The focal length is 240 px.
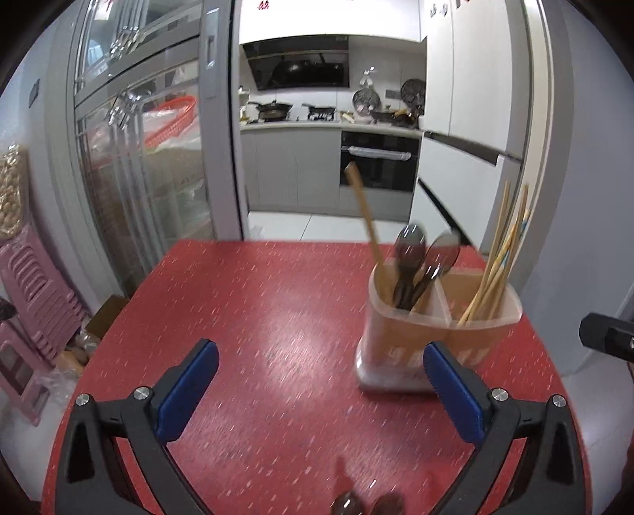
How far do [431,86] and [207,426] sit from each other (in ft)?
4.66

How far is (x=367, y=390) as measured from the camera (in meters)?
0.23

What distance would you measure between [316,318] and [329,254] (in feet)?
0.54

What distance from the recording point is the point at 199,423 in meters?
0.19

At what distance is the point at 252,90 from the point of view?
179.6 centimetres

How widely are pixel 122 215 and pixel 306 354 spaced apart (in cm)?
66.4

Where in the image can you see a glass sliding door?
[139,178]

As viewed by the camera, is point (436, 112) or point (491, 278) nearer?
point (491, 278)

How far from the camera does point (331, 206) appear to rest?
189.2cm

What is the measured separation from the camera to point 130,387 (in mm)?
202

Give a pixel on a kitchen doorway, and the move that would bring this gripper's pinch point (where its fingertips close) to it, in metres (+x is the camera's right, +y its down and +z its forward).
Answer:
(329,159), offset (0.071, -0.863, 1.550)

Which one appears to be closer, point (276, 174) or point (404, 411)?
point (404, 411)

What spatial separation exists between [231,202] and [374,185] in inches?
59.12

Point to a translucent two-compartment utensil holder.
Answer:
(436,317)

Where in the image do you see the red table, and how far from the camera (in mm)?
(258, 317), 316 mm

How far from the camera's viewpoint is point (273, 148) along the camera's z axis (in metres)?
1.69

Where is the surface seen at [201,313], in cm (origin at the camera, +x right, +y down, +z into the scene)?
(-16.8, 6.0, 31.7)

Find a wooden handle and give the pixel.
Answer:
(365, 214)

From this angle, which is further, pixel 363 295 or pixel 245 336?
pixel 363 295

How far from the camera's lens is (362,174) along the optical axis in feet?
5.60

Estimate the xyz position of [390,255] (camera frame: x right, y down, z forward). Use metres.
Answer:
(0.135, -0.030, 0.458)

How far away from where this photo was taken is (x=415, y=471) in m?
0.15
